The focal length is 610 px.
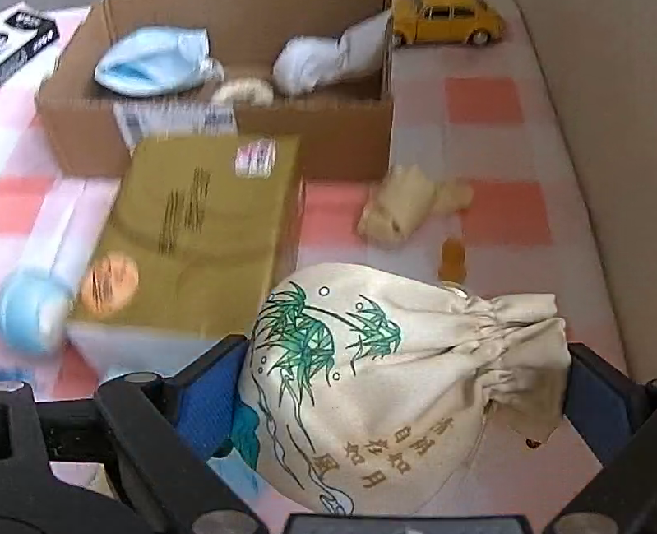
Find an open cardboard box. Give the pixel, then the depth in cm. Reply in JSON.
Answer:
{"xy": [347, 138], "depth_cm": 35.6}

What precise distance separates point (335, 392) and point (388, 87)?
0.265 meters

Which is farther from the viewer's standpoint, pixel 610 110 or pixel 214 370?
pixel 610 110

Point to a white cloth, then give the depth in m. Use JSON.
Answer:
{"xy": [322, 56], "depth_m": 0.406}

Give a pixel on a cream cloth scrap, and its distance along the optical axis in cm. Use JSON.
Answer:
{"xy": [409, 204], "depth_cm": 33.9}

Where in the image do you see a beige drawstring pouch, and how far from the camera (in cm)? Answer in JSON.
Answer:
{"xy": [396, 385], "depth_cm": 12.0}

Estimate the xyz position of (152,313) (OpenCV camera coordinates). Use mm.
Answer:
(-78, 21, 264)

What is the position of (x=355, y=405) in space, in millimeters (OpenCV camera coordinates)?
(5, 27, 119)

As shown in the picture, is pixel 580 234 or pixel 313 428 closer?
pixel 313 428

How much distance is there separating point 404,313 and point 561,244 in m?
0.252

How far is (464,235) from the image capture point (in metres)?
0.357

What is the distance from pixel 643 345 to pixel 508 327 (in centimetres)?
19.7

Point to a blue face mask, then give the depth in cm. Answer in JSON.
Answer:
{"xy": [154, 64], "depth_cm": 40.9}

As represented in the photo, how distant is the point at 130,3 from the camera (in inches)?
16.91

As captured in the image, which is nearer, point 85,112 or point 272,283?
point 272,283

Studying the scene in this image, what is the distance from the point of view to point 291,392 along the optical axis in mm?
119

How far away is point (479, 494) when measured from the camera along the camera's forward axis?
10.36 inches

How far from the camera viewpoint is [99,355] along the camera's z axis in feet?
0.902

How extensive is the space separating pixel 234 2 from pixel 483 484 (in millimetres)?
365

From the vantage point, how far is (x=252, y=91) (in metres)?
0.445

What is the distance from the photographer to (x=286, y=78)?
0.407 meters

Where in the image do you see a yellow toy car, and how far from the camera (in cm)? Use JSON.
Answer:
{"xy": [446, 19], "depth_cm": 46.9}

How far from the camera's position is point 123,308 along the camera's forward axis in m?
0.266
